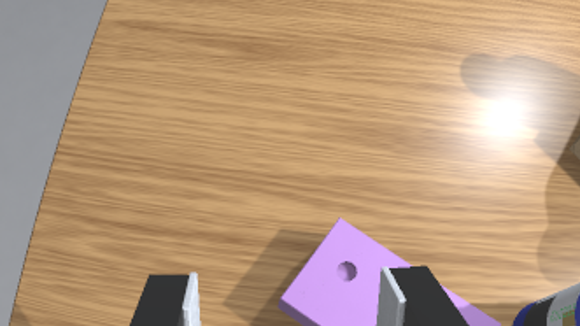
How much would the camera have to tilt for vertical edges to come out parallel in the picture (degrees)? 66
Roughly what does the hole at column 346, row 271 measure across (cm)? 1.0
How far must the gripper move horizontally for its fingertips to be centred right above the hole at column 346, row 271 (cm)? 5.0
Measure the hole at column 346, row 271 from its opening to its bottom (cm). 0.5
